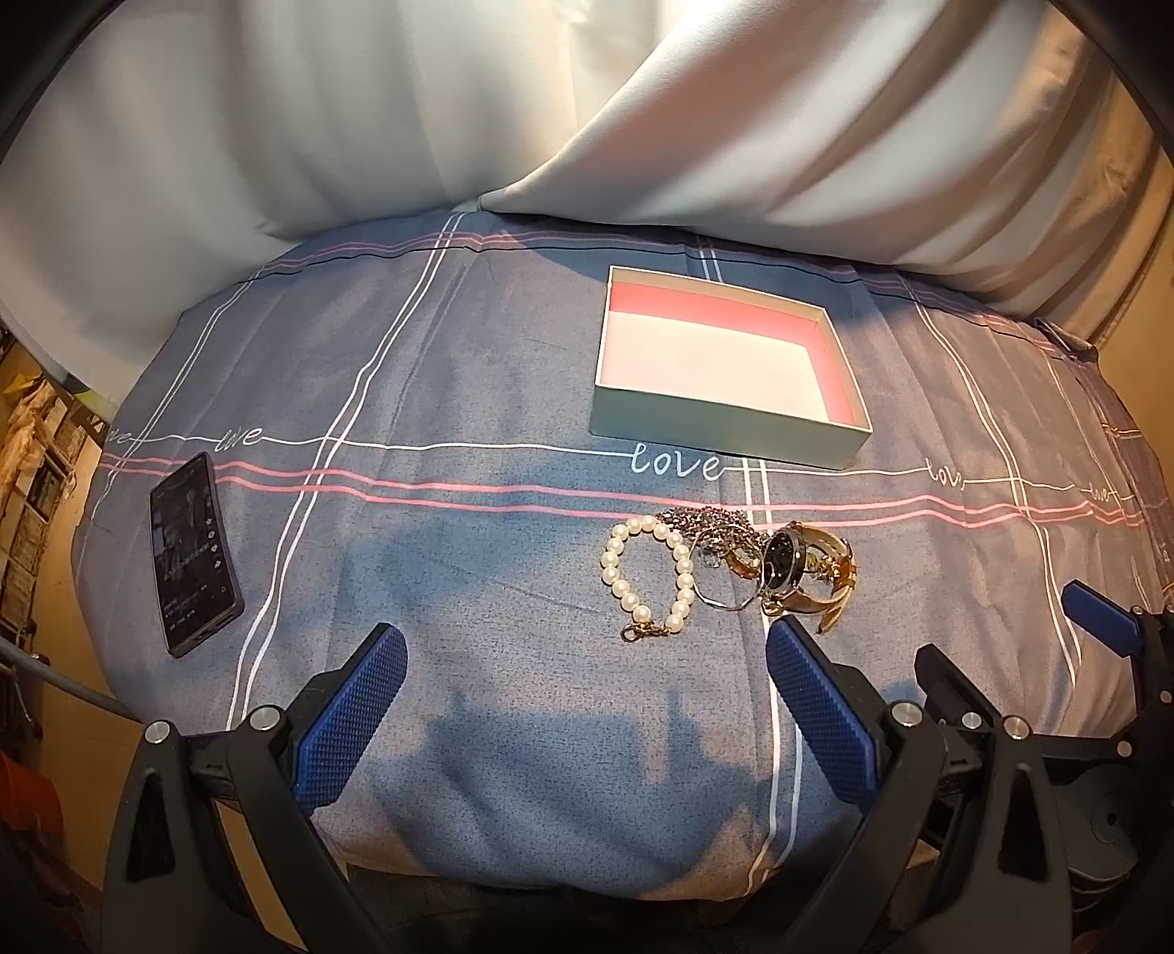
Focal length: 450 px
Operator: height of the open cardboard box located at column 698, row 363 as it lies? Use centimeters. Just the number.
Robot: 4.2
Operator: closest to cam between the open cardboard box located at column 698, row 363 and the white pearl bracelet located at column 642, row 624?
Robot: white pearl bracelet
